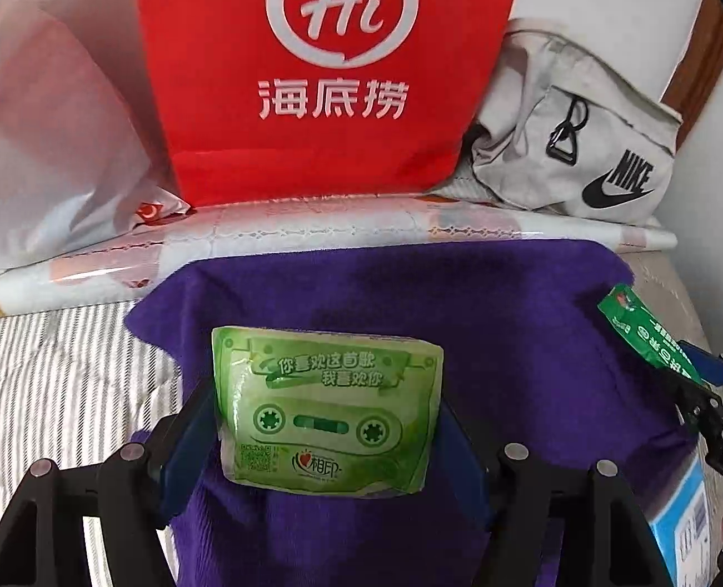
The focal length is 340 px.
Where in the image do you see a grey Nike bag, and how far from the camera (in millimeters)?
(579, 143), 235 millimeters

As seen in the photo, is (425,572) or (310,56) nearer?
(425,572)

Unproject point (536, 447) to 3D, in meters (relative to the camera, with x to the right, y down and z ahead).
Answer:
(0.111, 0.094, 0.177)

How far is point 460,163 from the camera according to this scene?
31.5 centimetres

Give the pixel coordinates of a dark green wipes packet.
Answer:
(646, 331)

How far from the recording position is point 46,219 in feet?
0.442

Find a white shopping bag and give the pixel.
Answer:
(24,120)

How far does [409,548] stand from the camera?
0.443 ft

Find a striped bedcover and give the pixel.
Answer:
(24, 370)

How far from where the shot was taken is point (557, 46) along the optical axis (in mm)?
188

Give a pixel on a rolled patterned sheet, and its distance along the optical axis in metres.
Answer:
[329,231], 0.195 metres

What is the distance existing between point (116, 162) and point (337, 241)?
0.515 feet

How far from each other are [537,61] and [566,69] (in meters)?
0.030

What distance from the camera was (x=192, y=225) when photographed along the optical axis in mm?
186

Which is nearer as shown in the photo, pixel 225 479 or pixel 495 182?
pixel 225 479

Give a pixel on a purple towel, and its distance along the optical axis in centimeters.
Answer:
[496,309], 22.8 centimeters

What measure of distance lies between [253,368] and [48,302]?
0.573 feet

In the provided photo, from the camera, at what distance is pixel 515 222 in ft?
0.784

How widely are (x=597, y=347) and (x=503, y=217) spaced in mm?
132

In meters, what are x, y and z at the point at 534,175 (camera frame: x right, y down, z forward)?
(0.153, -0.102, 0.259)

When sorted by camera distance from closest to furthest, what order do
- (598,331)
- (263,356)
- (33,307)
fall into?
(263,356) < (33,307) < (598,331)

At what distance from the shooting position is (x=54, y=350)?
152 millimetres

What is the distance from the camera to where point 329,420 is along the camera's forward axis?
3.86 inches
